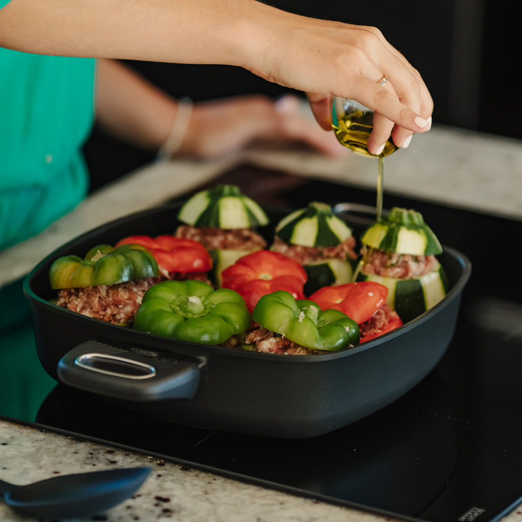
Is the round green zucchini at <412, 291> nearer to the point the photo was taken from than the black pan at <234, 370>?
No
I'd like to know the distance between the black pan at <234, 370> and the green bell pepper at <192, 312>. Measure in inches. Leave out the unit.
3.0
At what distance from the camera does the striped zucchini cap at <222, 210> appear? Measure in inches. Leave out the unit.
41.9
